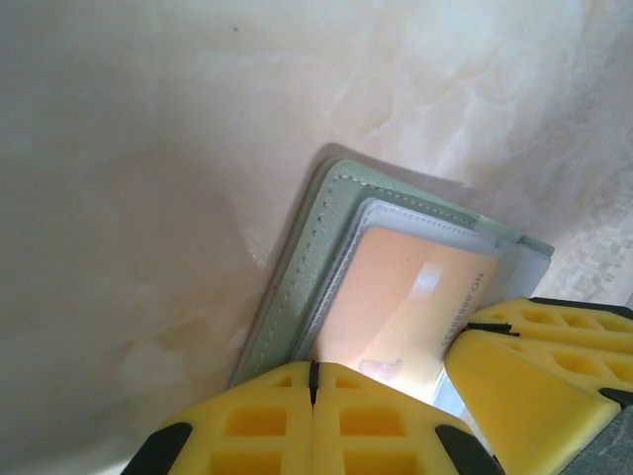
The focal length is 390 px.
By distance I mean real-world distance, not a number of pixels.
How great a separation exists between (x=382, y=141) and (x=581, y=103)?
0.10 m

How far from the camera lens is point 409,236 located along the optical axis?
0.09m

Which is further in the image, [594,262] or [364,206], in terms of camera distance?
[594,262]

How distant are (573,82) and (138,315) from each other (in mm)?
149

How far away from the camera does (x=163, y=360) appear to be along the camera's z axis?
0.07 meters

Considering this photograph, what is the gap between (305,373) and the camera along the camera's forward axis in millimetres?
83

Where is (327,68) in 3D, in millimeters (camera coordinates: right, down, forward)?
(3, -30, 68)

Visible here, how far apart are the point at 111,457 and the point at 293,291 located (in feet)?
0.16

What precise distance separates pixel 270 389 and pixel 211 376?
1.5 cm

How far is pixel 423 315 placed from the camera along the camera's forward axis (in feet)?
0.34

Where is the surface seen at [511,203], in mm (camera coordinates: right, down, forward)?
(74, -14, 141)

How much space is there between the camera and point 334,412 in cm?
6.8

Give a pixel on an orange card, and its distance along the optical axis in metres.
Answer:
[406, 297], 0.098 metres

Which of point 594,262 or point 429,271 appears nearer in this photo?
point 429,271

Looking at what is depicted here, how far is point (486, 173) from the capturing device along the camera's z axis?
0.12 metres

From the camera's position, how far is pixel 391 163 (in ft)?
0.29

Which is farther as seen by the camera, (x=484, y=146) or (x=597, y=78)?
(x=597, y=78)

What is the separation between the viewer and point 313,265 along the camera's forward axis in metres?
0.08
